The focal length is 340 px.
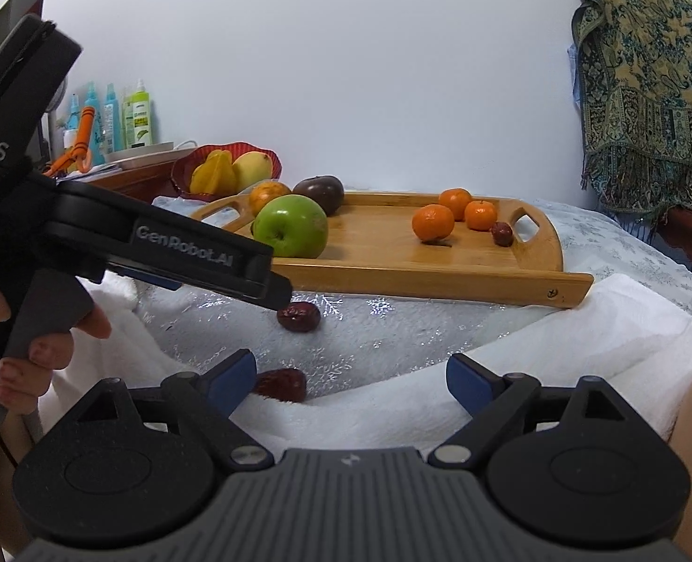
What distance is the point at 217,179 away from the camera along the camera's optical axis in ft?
1.809

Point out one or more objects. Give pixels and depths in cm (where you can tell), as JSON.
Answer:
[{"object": "loose red date", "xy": [298, 317], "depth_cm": 22.2}, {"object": "green apple", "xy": [292, 225], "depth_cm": 25.7}, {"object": "wooden tray", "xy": [403, 272], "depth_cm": 23.3}, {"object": "red bowl", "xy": [188, 178]}]

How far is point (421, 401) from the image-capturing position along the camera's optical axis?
0.163 m

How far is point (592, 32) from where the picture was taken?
49.8 centimetres

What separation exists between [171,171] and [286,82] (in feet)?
1.182

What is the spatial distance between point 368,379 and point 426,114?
2.337ft

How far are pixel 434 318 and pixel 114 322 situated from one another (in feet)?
0.734

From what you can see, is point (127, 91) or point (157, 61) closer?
point (127, 91)

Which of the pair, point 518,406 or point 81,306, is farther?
point 81,306

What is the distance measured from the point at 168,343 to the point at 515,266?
0.276 m

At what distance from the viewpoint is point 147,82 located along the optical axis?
0.782 meters

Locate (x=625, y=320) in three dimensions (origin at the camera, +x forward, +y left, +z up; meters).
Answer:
(0.192, -0.202, -0.031)

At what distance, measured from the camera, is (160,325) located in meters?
0.234

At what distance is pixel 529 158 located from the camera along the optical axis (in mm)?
710

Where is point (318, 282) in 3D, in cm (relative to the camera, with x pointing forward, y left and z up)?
(25.2, 2.0, -0.1)

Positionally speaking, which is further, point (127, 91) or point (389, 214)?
point (127, 91)

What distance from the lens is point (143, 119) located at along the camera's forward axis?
2.260ft

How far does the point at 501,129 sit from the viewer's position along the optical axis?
0.700 meters
